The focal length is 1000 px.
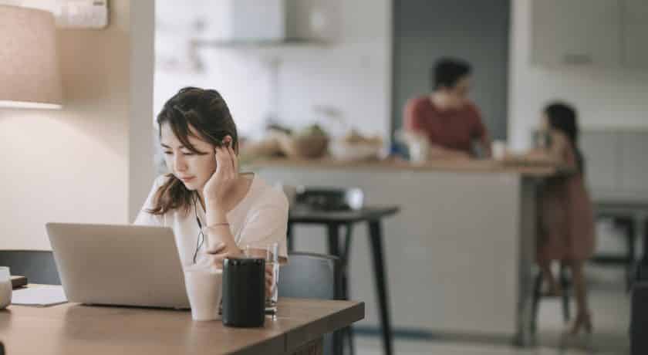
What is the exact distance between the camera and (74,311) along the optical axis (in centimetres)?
183

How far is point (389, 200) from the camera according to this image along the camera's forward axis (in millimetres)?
5254

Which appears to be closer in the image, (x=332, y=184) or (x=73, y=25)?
(x=73, y=25)

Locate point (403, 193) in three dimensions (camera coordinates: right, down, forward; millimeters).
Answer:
(411, 82, 5219)

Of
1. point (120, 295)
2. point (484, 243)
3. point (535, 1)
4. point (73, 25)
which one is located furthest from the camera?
point (535, 1)

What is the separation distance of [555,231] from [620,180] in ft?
9.29

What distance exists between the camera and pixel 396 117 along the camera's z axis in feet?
28.2

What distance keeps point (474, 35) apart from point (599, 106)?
3.85 ft

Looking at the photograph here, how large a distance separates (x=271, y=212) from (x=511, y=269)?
3.15 m

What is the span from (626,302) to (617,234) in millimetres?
1565

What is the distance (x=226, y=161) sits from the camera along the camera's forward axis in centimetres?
209

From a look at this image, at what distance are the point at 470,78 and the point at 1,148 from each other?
589 cm

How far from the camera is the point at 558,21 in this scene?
7.91 meters

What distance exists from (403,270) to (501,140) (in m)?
3.37

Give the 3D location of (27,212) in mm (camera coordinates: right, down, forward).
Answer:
(-852, 101, 2885)

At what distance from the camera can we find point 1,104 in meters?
2.60

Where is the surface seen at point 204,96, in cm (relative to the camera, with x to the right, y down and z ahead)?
(-25, -17, 215)

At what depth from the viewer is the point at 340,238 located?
5465 mm

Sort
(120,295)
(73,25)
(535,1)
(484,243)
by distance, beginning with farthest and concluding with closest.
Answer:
(535,1), (484,243), (73,25), (120,295)

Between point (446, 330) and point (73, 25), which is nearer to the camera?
point (73, 25)

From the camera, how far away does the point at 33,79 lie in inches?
97.7

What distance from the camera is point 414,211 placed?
5.20 meters

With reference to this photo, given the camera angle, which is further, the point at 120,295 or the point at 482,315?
the point at 482,315
